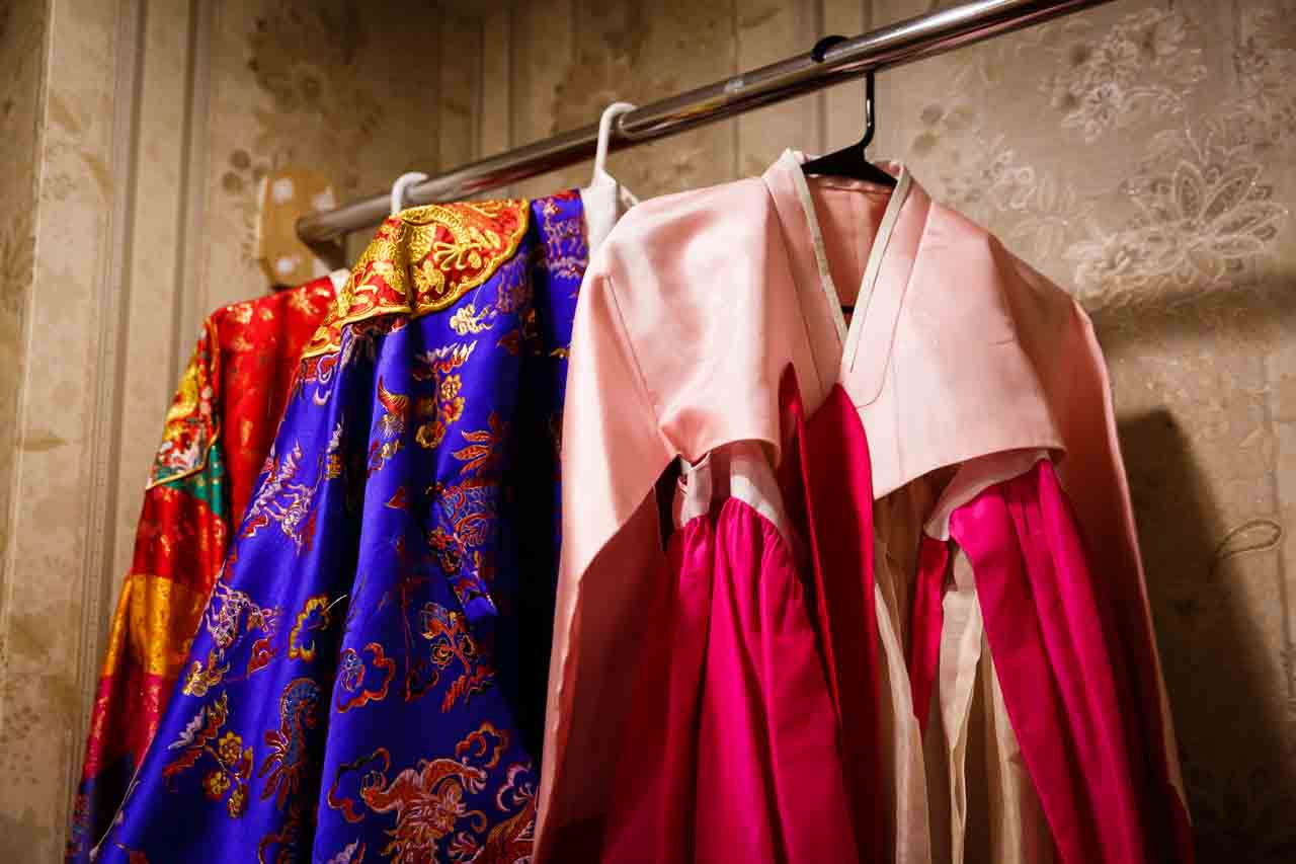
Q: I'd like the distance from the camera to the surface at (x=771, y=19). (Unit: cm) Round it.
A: Around 174 centimetres.
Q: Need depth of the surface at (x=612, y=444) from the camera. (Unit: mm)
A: The surface at (x=612, y=444) sits about 1079 millimetres away.
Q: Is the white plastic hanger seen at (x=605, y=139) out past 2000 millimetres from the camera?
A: no
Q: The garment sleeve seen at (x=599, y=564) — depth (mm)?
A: Looks like 1094 millimetres.
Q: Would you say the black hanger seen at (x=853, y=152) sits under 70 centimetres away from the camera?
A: no
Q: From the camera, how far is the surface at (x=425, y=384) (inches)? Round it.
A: The surface at (x=425, y=384) sits about 48 inches away.
